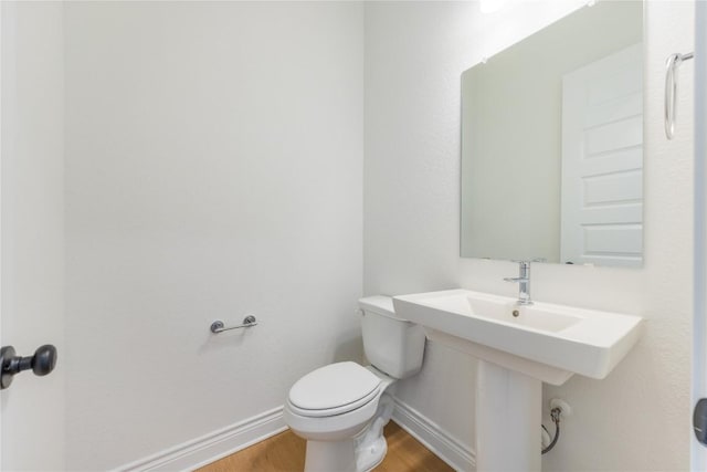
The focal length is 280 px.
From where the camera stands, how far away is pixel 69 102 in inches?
41.7

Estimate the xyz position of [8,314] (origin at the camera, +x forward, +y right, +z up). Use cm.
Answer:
(48, -59, -13)

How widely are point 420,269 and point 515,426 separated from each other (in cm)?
76

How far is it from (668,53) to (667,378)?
0.87 m

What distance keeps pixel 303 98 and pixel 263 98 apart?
24 centimetres

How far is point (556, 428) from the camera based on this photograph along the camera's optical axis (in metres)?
0.99

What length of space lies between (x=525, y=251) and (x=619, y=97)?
1.80 ft

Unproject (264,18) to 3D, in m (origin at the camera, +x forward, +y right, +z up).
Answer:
(1.50, -0.47, 1.15)

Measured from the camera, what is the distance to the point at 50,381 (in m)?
0.81

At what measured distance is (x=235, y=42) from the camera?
142 centimetres

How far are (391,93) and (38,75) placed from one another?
4.82 feet

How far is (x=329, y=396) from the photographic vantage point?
1.13 meters

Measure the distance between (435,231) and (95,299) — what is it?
4.87ft

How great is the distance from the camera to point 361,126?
190cm

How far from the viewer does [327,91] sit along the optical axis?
1.74 m

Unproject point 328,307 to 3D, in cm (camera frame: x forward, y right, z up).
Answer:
(175, -15, -44)

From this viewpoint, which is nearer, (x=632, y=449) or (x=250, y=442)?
(x=632, y=449)

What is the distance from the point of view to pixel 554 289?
1.00 meters

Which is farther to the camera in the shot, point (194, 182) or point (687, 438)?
point (194, 182)

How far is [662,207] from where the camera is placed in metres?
0.77

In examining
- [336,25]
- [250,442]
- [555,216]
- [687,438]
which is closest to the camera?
[687,438]

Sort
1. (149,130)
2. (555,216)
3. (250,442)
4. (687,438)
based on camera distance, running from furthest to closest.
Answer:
(250,442) > (149,130) > (555,216) > (687,438)

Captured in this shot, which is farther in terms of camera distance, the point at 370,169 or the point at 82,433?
the point at 370,169
